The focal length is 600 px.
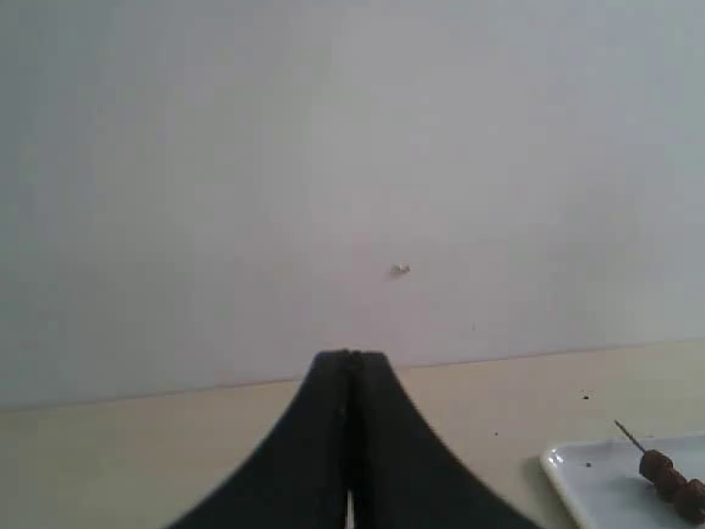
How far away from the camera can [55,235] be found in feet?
2.078

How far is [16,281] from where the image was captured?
0.643 metres

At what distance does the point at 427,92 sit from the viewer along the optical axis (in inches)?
25.22

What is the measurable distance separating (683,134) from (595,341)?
0.265 meters

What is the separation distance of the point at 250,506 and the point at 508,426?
0.573 meters

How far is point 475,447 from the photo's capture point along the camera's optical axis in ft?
1.868

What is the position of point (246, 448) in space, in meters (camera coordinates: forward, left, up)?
(0.585, 0.101, -0.175)

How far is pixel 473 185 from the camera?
2.229ft

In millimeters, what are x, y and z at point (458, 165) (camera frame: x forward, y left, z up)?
(670, -118, 110)

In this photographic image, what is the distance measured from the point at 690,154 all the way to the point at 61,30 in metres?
0.693

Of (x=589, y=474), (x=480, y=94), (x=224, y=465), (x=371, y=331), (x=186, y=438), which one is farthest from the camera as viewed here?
(x=371, y=331)

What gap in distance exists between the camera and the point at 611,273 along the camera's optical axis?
73.6 centimetres

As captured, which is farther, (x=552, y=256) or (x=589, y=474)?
(x=552, y=256)

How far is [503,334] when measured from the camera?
2.431ft

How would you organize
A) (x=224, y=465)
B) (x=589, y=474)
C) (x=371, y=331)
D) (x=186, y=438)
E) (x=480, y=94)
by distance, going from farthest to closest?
(x=371, y=331) > (x=480, y=94) > (x=186, y=438) > (x=224, y=465) > (x=589, y=474)

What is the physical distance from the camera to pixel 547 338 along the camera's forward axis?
751 mm

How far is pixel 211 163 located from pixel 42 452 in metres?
0.328

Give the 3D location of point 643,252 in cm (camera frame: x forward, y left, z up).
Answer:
(73.3, -35.0, 1.5)

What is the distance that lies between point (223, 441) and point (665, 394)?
1.504 feet

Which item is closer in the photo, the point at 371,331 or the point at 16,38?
the point at 16,38

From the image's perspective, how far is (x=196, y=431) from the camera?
2.042ft

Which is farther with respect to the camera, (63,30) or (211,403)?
(211,403)

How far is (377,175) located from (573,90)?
0.236 meters
